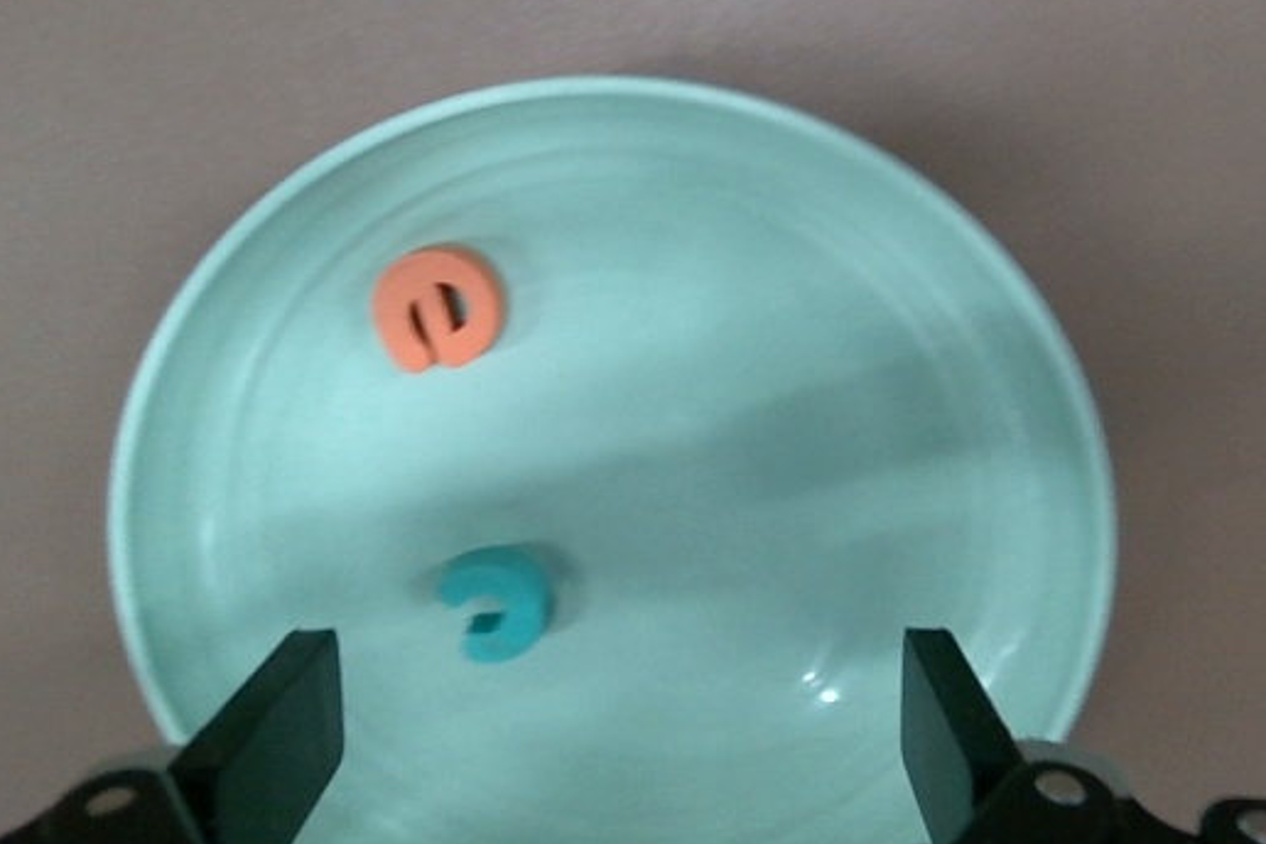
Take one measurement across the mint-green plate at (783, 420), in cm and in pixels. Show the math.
Real span ≈ 18.9 cm
Opposite edges: (114, 473), (1107, 473)
Apparent span = 1107 - 114 = 993 px
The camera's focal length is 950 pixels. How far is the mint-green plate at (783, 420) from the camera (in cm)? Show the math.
Distance from the camera = focal length * real span / apparent span = 950 * 18.9 / 993 = 18.1 cm
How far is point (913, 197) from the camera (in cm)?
17.0
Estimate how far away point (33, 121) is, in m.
0.190
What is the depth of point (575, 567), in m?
0.208
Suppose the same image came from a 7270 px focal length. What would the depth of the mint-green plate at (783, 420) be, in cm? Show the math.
Distance from the camera = focal length * real span / apparent span = 7270 * 18.9 / 993 = 138.4 cm
